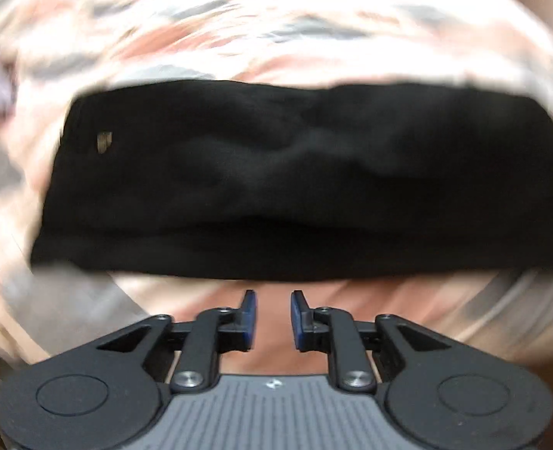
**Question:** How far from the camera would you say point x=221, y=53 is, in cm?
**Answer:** 34.8 cm

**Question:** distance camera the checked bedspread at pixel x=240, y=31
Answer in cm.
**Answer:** 37.8 cm

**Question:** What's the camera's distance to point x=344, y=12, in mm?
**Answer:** 398 mm

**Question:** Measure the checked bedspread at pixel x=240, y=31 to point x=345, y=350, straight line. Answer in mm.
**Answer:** 462 mm

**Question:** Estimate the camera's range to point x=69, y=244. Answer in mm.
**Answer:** 215 mm

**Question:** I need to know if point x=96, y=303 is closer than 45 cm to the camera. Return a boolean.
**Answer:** True

